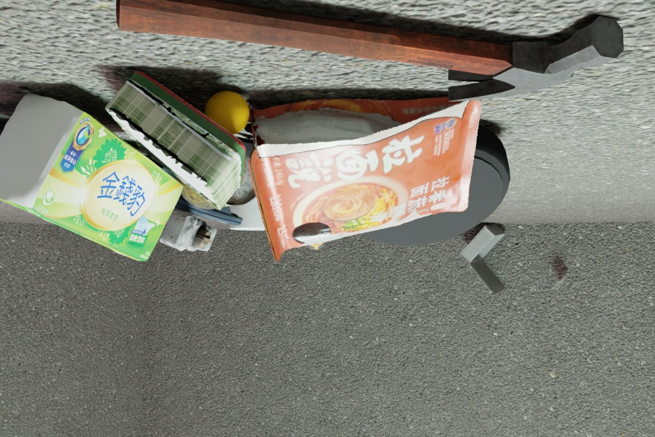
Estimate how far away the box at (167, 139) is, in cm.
55.4
